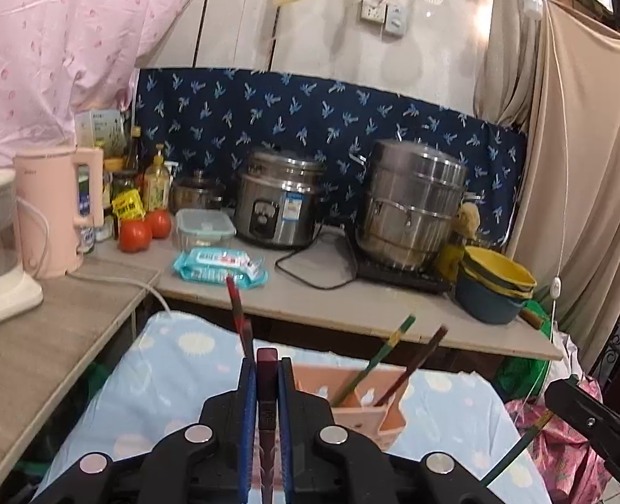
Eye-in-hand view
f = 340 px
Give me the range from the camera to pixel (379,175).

approx. 869 mm

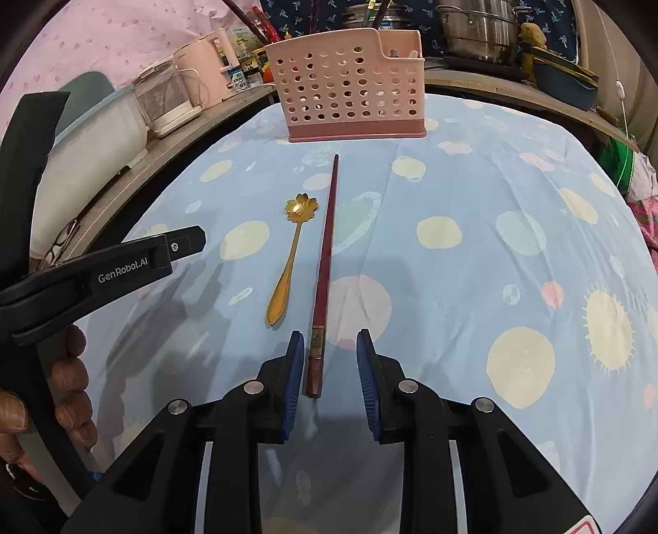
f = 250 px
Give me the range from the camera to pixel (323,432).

approx. 111 mm

